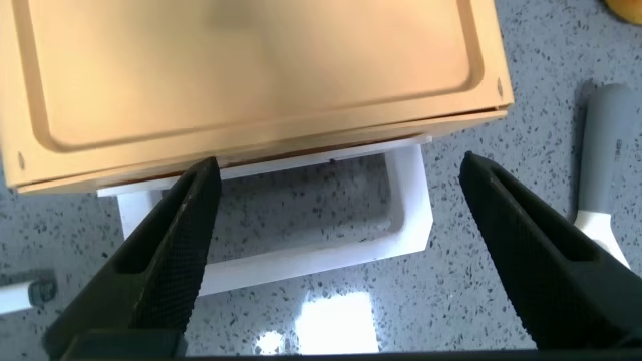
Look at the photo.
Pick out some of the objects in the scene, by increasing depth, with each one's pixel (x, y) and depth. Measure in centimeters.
wooden cutting board: [87, 86]; 11.6 cm
white plastic frame: [409, 231]; 15.9 cm
white cylindrical marker: [20, 296]; 16.5 cm
gray handled spatula: [611, 114]; 20.6 cm

